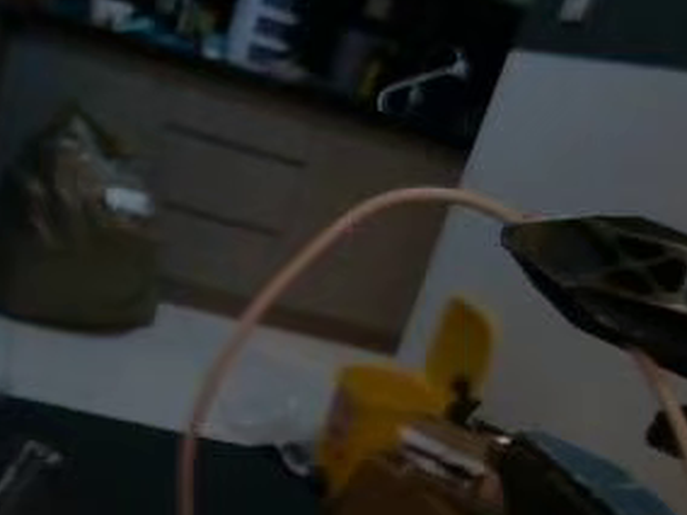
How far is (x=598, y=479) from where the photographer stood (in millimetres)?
94

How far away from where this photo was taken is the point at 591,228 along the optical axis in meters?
0.220

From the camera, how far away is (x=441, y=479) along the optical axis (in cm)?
160.8

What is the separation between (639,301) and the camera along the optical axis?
0.217m

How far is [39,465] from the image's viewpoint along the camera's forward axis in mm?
94

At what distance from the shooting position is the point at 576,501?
9.1 centimetres

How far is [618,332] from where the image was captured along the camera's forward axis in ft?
0.732

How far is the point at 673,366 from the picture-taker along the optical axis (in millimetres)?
226
